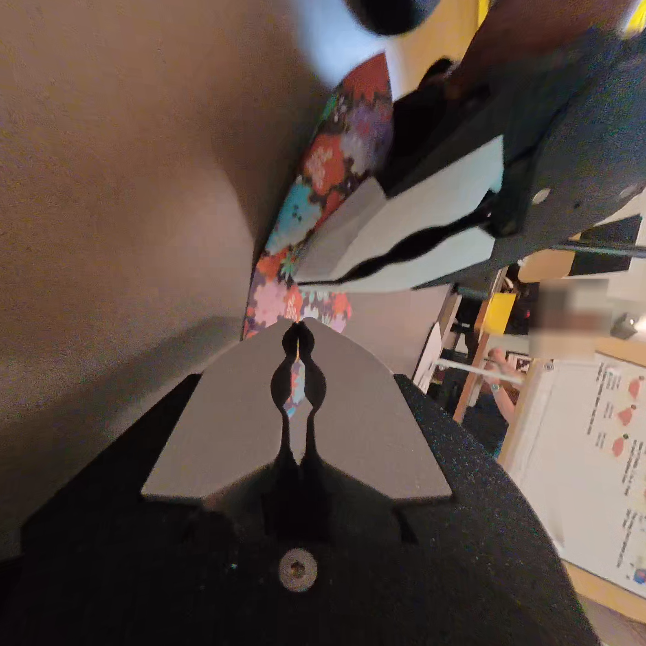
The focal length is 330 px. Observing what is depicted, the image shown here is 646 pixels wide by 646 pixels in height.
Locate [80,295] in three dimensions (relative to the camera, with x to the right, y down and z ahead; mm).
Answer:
(-63, -7, 81)

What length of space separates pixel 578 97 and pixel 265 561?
5.87 inches

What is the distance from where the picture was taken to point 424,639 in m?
0.04

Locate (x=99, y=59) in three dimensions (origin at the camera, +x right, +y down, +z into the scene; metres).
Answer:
(-0.051, -0.059, 0.075)

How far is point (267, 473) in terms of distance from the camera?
0.218 feet

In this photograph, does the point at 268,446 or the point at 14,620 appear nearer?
the point at 14,620

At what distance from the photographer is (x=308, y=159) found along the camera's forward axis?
0.13 m

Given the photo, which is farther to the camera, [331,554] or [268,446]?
[268,446]

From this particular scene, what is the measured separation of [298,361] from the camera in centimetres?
18.6

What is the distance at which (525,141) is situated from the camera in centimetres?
12.0

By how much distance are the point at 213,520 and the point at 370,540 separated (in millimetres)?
29

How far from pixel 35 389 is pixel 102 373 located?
16 millimetres

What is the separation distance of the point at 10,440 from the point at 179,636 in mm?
69

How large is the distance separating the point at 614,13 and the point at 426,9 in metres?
0.08

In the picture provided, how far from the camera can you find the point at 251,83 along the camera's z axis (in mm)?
114

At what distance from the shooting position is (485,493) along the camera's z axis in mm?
65

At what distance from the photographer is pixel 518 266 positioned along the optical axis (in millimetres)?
1997

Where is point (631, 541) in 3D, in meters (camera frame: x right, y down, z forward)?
(0.390, 0.283, 0.427)

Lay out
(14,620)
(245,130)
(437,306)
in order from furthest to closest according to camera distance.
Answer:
(437,306), (245,130), (14,620)

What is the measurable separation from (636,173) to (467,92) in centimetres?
8.1

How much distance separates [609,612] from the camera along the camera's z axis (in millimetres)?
4012

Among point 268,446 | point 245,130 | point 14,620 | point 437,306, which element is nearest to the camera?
point 14,620

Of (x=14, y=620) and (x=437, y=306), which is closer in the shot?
(x=14, y=620)
